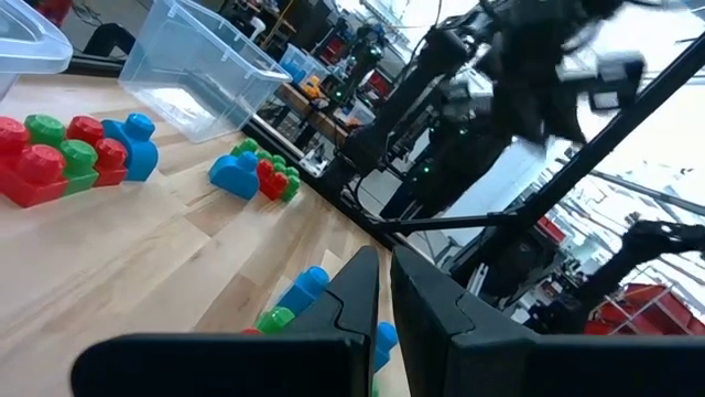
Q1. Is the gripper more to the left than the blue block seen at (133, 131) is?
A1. No

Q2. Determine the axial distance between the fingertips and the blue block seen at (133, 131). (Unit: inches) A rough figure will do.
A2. Approx. 10 in

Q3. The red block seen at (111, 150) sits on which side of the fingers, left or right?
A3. Left

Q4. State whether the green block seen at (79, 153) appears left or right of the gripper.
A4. Left

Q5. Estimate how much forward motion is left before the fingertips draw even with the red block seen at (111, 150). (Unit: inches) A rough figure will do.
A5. Approx. 9 in

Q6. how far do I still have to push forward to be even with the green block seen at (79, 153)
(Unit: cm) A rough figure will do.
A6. Approx. 19 cm

